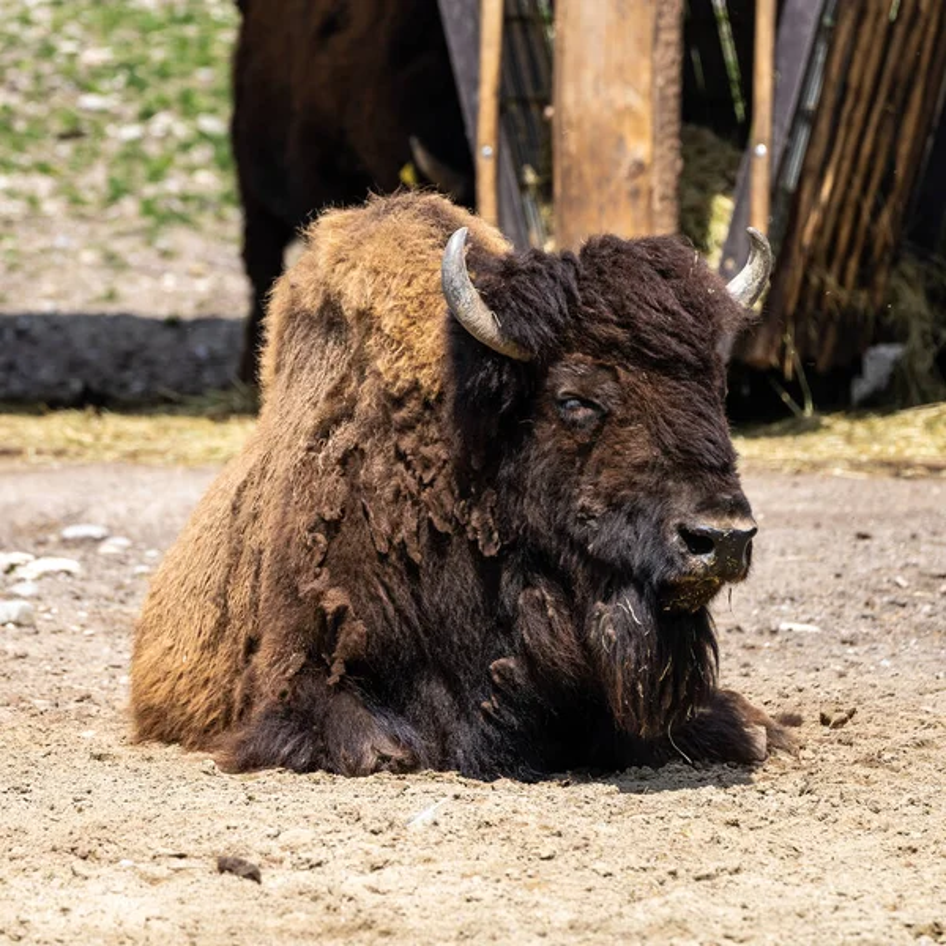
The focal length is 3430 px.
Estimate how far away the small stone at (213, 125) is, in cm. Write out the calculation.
Edge pixels: (196, 122), (227, 128)
Actual span ≈ 36.4 cm
Apparent span = sqrt((227 - 196)^2 + (128 - 122)^2) = 32 px
Depth = focal length * actual span / apparent span = 3430 * 36.4 / 32 = 3901.6 cm
